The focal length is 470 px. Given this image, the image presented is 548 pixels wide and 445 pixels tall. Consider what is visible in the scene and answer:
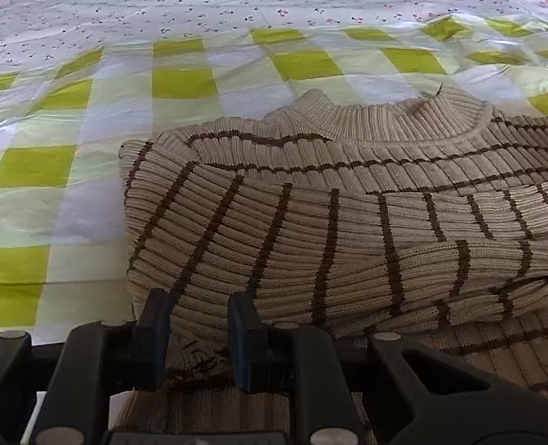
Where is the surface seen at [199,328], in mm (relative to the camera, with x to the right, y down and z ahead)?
(-28, 42, 180)

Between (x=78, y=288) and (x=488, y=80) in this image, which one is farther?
(x=488, y=80)

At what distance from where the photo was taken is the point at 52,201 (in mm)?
266

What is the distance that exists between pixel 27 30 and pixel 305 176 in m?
0.637

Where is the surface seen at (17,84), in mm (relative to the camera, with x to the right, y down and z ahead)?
(-280, -152, 447)

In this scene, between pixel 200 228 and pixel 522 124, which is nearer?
pixel 200 228

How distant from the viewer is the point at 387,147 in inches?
11.99

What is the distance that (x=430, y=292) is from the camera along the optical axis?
183mm

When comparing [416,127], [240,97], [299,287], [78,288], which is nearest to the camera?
[299,287]

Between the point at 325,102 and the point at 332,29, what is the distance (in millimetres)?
261

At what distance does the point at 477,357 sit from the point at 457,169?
0.456 ft

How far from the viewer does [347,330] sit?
18.4 cm

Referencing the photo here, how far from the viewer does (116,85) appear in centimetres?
39.6

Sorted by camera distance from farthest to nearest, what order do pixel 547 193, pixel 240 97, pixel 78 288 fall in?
pixel 240 97
pixel 547 193
pixel 78 288

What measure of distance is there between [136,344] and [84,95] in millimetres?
345

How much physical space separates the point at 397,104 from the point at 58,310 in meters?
0.278

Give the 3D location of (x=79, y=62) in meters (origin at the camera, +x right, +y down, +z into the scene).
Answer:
(-0.213, -0.179, 0.470)

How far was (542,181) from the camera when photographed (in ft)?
0.898

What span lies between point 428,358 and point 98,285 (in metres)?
0.175

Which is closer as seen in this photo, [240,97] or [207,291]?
[207,291]

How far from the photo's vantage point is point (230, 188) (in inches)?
9.27

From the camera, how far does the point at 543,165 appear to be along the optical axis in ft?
0.946

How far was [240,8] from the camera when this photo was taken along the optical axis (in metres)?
0.614
